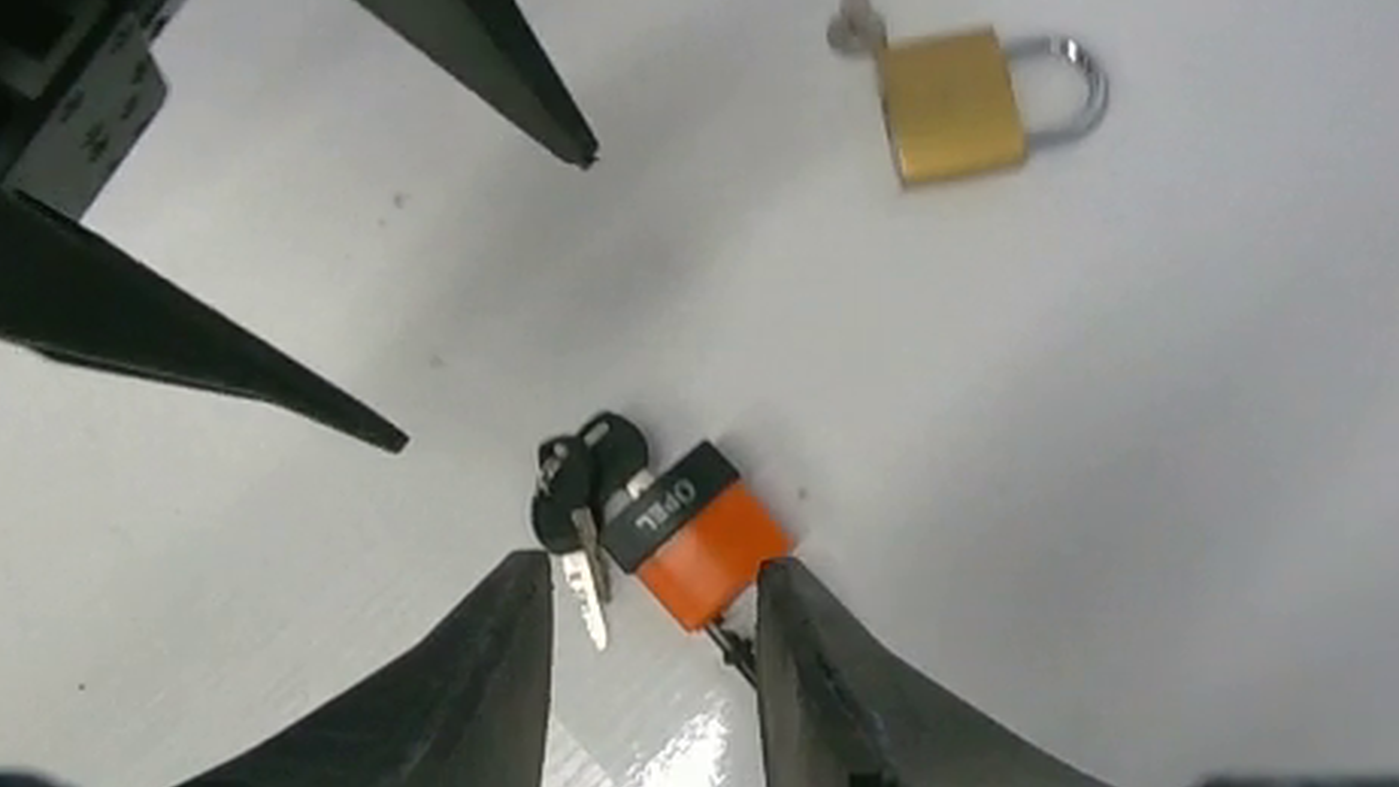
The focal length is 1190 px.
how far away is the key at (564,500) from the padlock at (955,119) 17.3 centimeters
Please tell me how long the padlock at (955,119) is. 7.6 centimeters
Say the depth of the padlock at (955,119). 37.7 centimeters
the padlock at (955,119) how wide 4.6 centimeters
